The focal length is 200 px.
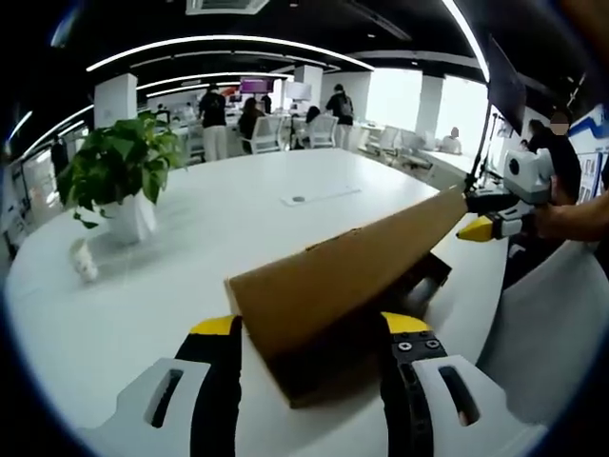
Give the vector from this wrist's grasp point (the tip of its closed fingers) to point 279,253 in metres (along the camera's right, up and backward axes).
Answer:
(-0.061, -0.001, -0.272)

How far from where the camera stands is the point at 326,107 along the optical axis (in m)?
3.231

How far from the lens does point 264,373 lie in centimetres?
20.2

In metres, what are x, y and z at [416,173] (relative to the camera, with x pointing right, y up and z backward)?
(2.012, 1.038, -3.403)

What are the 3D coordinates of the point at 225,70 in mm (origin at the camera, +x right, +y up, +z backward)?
(-2732, 5016, -4555)

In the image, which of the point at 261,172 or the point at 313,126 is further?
the point at 313,126

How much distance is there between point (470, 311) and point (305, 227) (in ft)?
1.385

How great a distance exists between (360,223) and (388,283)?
1.357ft

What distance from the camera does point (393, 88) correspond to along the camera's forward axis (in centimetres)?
409.8

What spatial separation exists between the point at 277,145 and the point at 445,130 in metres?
3.823

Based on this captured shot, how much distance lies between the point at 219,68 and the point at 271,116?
4436 mm

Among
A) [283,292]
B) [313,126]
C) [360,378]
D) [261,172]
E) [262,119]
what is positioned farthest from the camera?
[313,126]

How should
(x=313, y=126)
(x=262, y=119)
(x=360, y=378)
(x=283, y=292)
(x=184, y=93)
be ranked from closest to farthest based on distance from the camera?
1. (x=283, y=292)
2. (x=360, y=378)
3. (x=262, y=119)
4. (x=313, y=126)
5. (x=184, y=93)

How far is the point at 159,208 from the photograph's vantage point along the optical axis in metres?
0.499

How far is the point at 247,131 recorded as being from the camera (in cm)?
250.8

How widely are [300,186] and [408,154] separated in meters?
3.696

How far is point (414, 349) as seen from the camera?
66 millimetres

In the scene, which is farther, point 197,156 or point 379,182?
point 197,156

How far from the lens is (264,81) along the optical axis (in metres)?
2.673

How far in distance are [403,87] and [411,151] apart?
220.8 cm

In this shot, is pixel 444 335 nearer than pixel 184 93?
Yes

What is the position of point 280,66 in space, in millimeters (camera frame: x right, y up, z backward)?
(-1047, 5423, -5106)

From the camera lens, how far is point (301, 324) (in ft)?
0.307

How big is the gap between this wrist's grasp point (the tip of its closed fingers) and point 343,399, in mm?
174

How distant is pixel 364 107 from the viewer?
16.235 feet

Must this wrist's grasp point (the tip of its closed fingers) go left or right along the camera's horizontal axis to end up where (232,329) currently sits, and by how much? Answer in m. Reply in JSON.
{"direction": "left", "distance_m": 0.038}

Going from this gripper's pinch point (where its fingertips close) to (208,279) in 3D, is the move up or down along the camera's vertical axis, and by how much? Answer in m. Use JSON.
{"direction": "down", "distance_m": 0.042}
